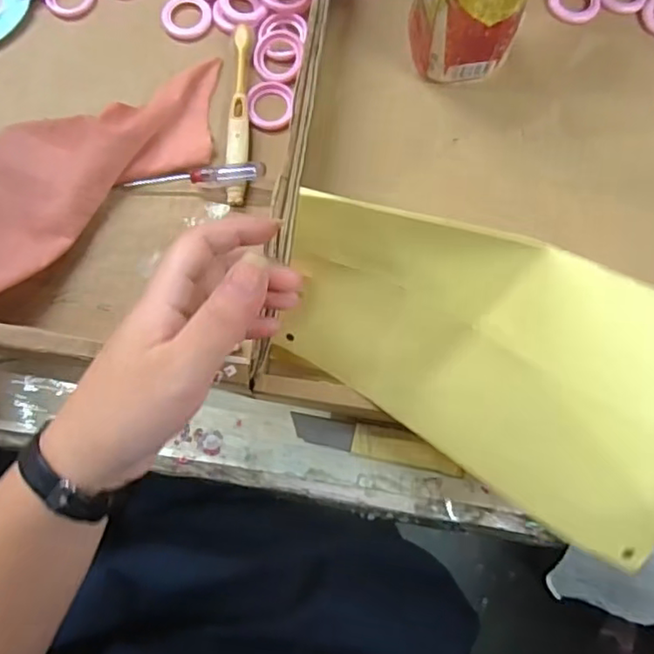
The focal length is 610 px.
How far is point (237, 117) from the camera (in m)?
0.421
